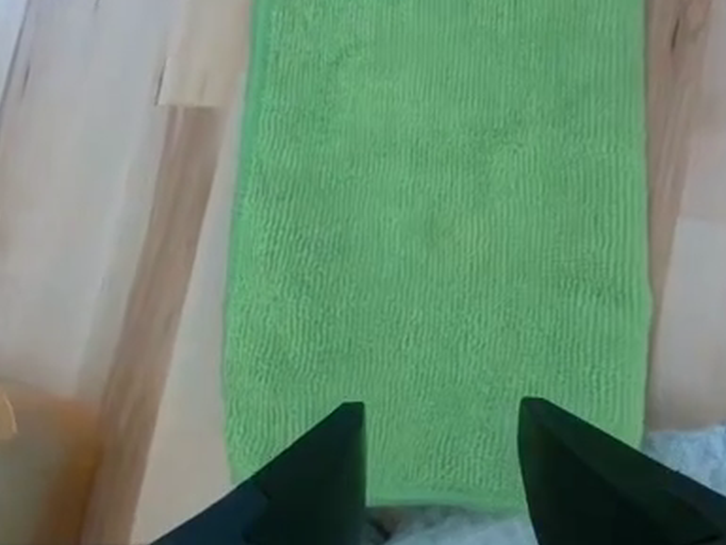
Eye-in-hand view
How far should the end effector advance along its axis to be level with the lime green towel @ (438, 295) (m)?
0.109 meters
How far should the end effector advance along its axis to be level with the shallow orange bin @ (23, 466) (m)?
0.084 meters
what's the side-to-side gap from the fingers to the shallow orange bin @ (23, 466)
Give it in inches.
left: 5.3 inches
